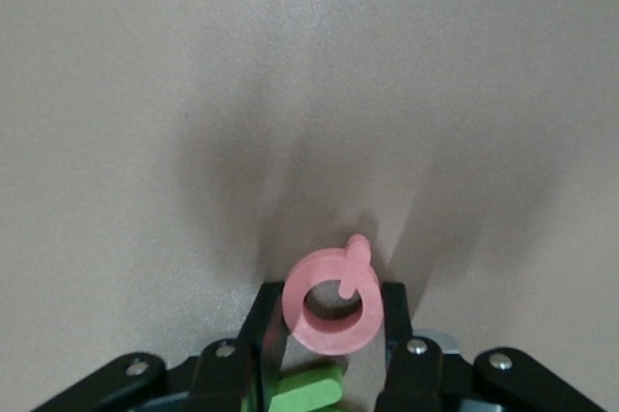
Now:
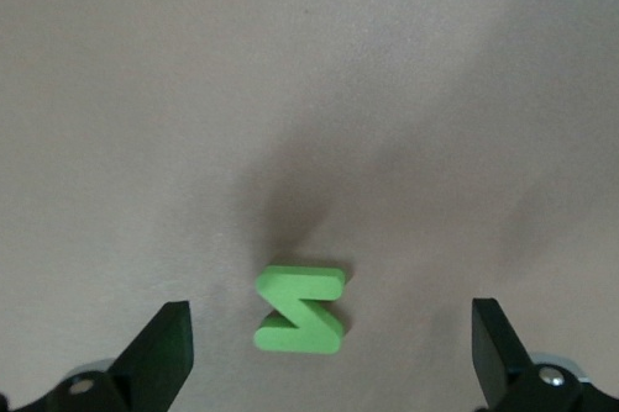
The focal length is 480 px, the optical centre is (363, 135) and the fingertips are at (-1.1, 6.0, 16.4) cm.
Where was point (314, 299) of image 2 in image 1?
[316, 409]
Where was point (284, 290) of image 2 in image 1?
out of view
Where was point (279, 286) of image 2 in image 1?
[275, 410]
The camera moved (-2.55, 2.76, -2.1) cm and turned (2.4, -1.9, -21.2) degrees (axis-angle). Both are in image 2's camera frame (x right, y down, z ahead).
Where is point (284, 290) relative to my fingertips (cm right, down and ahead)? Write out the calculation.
In image 1: out of view, so can't triangulate
Estimated depth ≈ 17.1 cm
Right of the camera = (x - centre x) · depth / focal length = (284 - 363) · 17.1 / 480 = -2.8 cm
Down from the camera = (y - centre y) · depth / focal length = (290 - 135) · 17.1 / 480 = 5.5 cm
Offset = (right, down, depth) - fingertips = (-2.8, 5.5, 17.1) - (-1.1, 6.0, 16.4) = (-1.7, -0.5, 0.7) cm
If I closed now, would that point be between the fingertips? maybe
